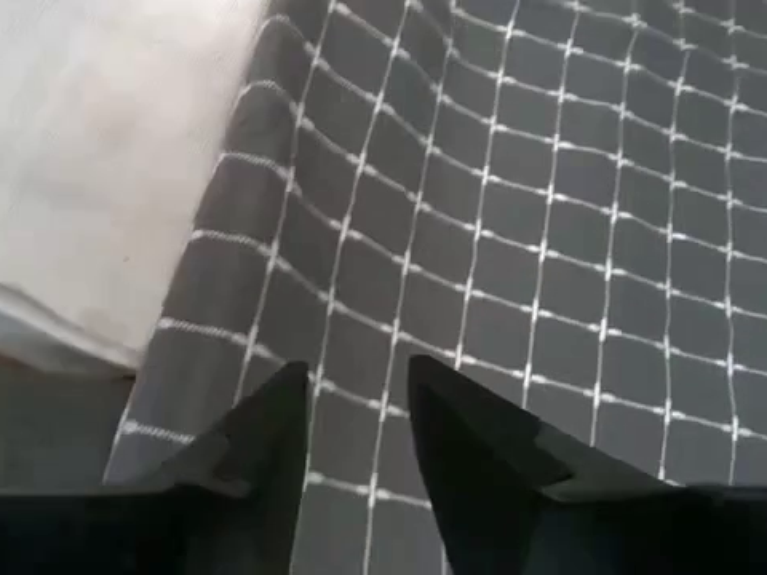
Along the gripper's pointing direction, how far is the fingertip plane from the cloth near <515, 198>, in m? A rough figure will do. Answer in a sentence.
The gripper's remaining advance to be level with the cloth near <515, 198> is 0.15 m.
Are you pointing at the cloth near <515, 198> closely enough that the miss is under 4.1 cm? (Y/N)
N
